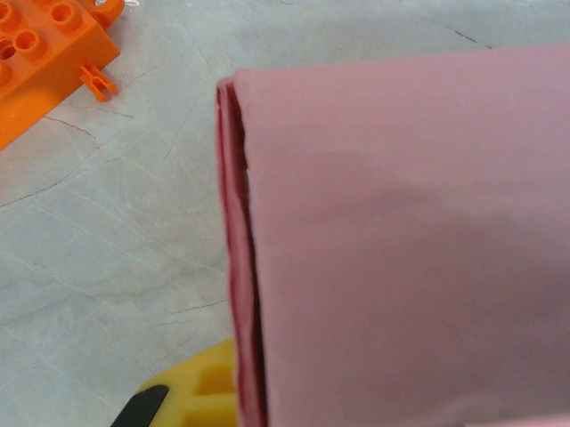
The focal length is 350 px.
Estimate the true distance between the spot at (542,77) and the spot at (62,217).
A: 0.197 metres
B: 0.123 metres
A
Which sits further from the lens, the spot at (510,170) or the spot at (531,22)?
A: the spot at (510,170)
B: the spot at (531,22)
B
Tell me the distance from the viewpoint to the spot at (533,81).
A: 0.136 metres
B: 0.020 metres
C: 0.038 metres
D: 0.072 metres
A
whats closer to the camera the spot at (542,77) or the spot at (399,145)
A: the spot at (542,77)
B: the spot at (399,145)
B
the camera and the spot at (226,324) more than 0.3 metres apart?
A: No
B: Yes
A
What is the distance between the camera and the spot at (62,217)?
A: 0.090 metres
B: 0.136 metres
B
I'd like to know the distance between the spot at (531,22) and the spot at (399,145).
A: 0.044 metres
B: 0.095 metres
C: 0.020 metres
B
